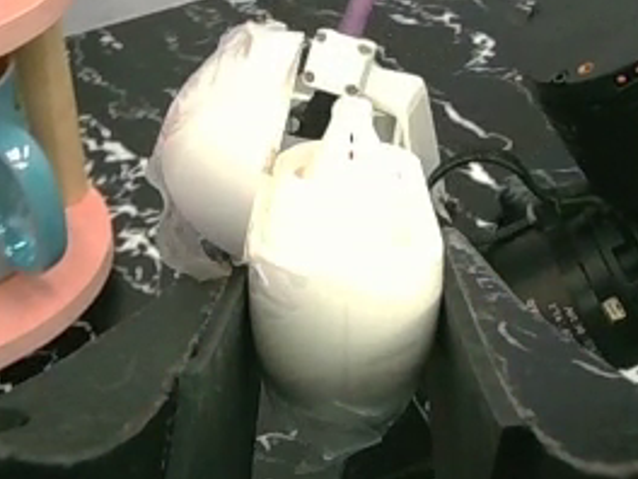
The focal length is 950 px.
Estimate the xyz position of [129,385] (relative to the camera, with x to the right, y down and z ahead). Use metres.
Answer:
(-0.017, 0.013, 0.086)

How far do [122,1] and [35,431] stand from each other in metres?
0.776

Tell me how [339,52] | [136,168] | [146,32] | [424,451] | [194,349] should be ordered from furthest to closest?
[146,32], [136,168], [424,451], [339,52], [194,349]

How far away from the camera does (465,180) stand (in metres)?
0.633

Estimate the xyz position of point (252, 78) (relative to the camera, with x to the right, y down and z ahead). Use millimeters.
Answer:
(-9, -22, 125)

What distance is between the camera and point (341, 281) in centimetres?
10.8

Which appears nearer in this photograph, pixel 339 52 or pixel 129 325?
pixel 129 325

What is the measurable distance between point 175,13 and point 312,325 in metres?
0.754

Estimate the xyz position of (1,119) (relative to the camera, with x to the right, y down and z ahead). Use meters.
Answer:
(-0.152, -0.058, 0.454)

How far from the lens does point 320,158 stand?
0.120 m

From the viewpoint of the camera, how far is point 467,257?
127 millimetres

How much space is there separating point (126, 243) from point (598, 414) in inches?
20.63

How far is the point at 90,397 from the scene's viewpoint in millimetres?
85

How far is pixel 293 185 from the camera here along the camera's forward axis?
0.379 ft

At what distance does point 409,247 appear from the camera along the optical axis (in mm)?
112

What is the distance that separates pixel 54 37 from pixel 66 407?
45.2cm

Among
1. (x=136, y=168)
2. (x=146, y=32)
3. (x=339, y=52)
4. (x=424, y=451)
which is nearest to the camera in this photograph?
(x=339, y=52)

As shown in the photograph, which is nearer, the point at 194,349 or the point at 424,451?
the point at 194,349

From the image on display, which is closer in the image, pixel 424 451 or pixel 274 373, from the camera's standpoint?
pixel 274 373

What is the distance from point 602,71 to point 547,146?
43.9cm

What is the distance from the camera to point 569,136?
261 millimetres

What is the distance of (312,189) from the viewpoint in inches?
4.53

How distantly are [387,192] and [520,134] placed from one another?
22.95 inches
